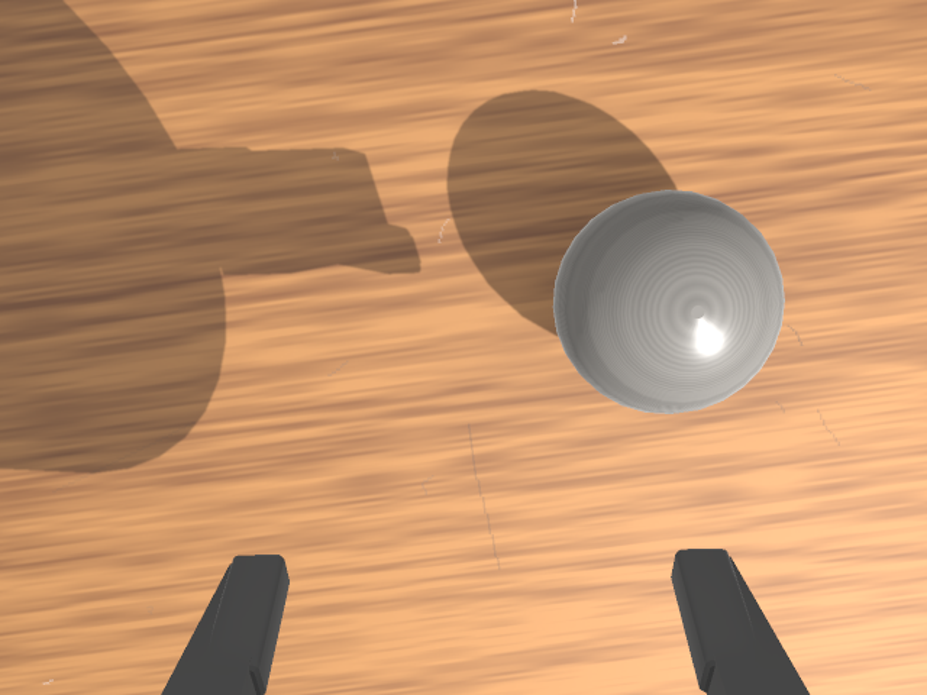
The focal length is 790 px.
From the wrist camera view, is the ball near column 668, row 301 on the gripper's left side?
no
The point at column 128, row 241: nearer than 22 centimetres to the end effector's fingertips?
yes
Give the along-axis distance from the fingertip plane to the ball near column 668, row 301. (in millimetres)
The ball near column 668, row 301 is 36 millimetres ahead.
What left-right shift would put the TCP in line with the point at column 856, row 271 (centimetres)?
Roughly 8.4 centimetres right for the point at column 856, row 271.
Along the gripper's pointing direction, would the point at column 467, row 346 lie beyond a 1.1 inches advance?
yes
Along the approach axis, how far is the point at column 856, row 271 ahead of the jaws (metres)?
That'd be 0.076 metres.
